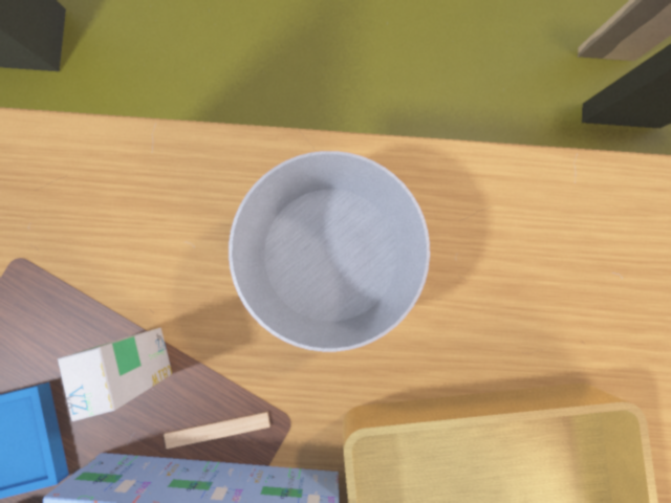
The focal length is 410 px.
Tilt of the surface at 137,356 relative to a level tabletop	90°
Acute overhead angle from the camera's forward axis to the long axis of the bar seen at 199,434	77°
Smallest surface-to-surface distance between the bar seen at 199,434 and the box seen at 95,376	4.3 cm
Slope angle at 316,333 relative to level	83°
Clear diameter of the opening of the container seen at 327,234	12.1 cm
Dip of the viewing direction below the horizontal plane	87°
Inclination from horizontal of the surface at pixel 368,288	0°
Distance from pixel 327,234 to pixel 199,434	18.6 cm
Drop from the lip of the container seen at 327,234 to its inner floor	7.2 cm
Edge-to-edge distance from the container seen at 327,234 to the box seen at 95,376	8.5 cm
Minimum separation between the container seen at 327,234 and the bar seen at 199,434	7.8 cm
